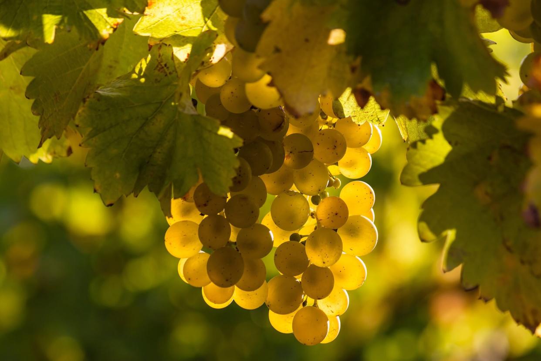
How far away does the spot at pixel (x=471, y=170) sit from the point where this was shot?
Answer:
11.6 inches
Depth of the single round grape near (x=290, y=210) from the viewer?
Answer:
13.8 inches
Checking: how far is the green grape near (x=358, y=235) from my camera right now?
Answer:
14.2 inches
Quick one: depth of the grape bunch hanging near (x=295, y=207)?
Answer:
13.9 inches
